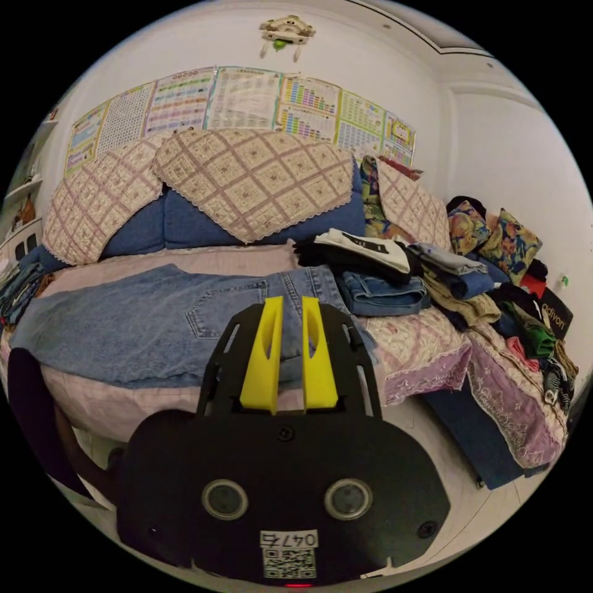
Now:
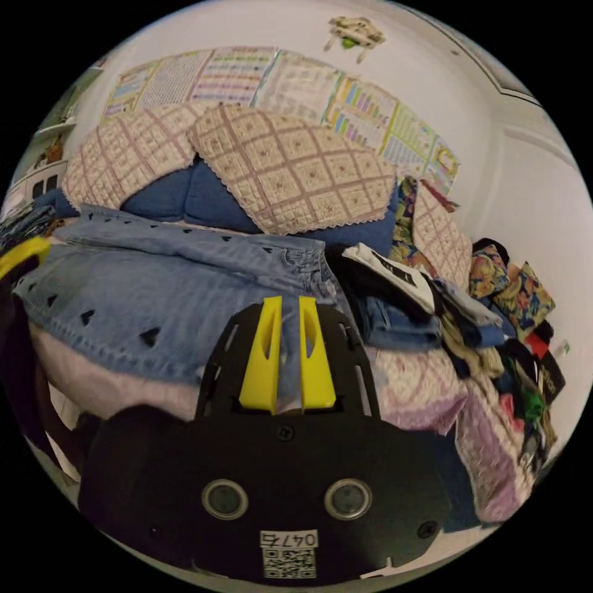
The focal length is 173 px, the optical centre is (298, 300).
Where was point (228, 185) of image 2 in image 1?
[199, 206]
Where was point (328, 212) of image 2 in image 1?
[296, 208]
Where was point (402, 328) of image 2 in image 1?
[384, 294]
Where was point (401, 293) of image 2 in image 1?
[375, 262]
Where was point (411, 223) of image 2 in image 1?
[379, 199]
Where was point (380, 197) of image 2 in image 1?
[342, 182]
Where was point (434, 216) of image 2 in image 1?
[400, 187]
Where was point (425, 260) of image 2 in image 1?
[401, 230]
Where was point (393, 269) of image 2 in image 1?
[365, 243]
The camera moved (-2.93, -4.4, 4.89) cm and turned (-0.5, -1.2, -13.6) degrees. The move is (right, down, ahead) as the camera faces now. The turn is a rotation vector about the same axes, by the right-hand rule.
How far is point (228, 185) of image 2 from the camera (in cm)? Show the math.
In image 1: (199, 206)
Lens distortion: too large to triangulate
Estimated depth ≈ 73.3 cm
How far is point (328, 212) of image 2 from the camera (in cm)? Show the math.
In image 1: (296, 208)
Lens distortion: too large to triangulate
Estimated depth ≈ 88.9 cm
